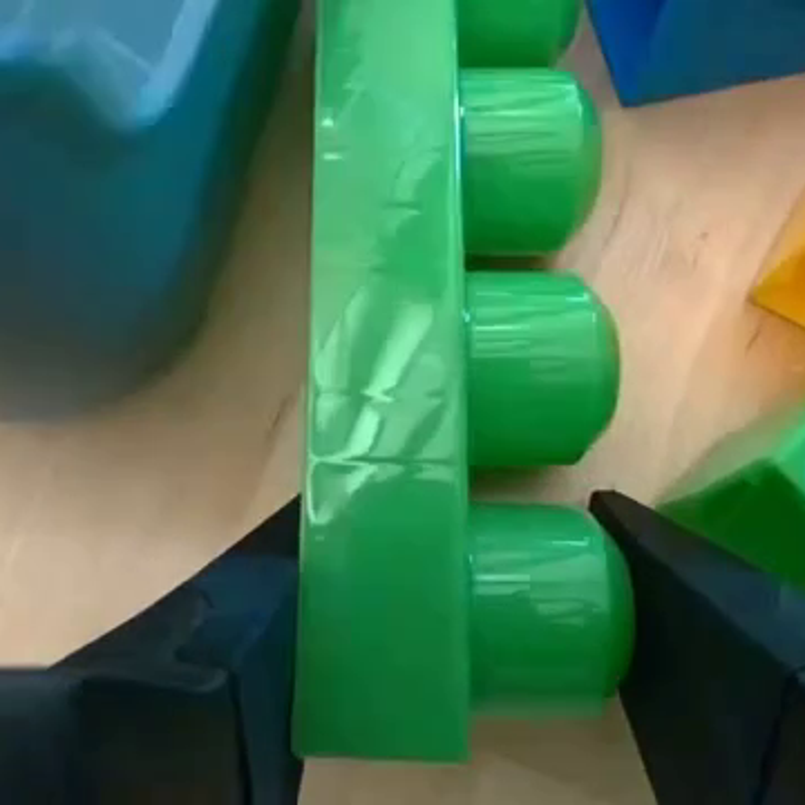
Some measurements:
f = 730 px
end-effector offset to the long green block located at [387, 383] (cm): left by 1.1; up by 3.0; back by 1.9
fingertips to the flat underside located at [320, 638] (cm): 3.8
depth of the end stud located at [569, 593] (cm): 7.9
